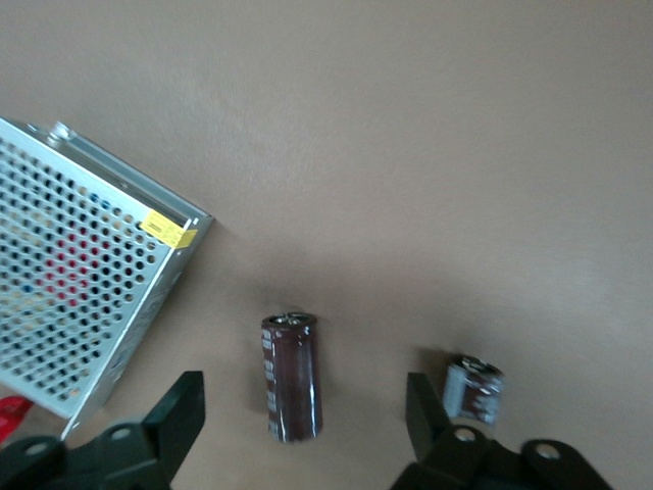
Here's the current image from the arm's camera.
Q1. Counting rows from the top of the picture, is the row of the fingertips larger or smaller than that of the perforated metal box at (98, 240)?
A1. Larger.

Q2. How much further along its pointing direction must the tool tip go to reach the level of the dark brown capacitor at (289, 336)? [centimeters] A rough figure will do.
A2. Roughly 3 centimeters.

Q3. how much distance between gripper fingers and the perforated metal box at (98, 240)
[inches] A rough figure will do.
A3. Roughly 5 inches.

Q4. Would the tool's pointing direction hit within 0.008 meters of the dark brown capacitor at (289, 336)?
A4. No.

